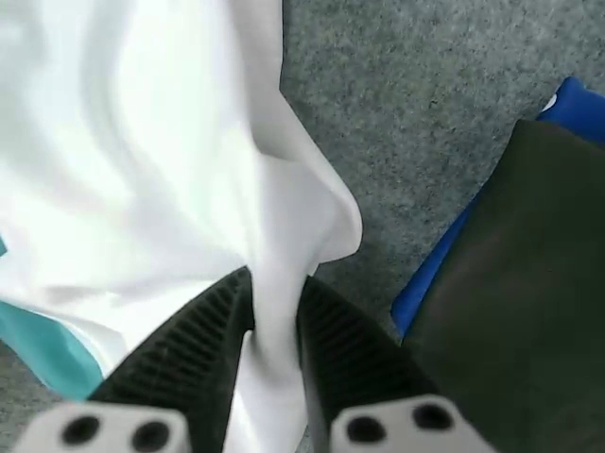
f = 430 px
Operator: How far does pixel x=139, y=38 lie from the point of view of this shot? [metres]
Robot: The camera is 0.167 metres from pixel x=139, y=38.
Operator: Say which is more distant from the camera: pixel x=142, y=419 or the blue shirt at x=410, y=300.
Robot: The blue shirt at x=410, y=300 is the farther one.
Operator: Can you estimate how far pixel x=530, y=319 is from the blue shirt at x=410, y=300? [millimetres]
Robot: Close to 50 millimetres.
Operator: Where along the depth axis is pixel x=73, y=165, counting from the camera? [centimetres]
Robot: That's 18.1 centimetres.
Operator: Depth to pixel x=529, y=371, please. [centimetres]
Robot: I'd say 19.0 centimetres.
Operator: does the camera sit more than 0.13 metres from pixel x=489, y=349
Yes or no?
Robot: yes
